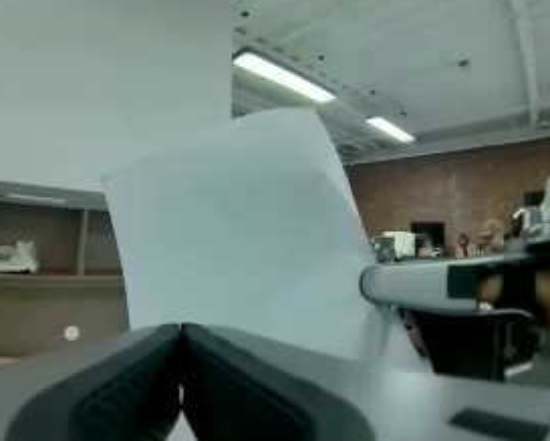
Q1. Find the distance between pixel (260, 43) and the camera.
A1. Pixel (260, 43) has a depth from the camera of 2.52 m.

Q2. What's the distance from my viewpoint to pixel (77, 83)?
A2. The distance from the camera to pixel (77, 83) is 0.83 m.

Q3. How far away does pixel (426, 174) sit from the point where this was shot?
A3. Looking through the camera, pixel (426, 174) is about 5.23 m away.

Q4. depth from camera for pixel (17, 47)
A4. Pixel (17, 47) has a depth from the camera of 0.66 m.

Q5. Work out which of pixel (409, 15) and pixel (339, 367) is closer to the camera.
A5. Between pixel (409, 15) and pixel (339, 367), the one that comes first in depth is pixel (339, 367).

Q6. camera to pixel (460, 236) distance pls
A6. Measured from the camera, pixel (460, 236) is 4.13 m away.

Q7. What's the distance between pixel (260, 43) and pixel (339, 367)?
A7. Straight-line distance, pixel (260, 43) to pixel (339, 367): 2.94 m.

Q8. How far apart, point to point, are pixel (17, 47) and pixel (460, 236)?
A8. The straight-line distance between pixel (17, 47) and pixel (460, 236) is 4.89 m.

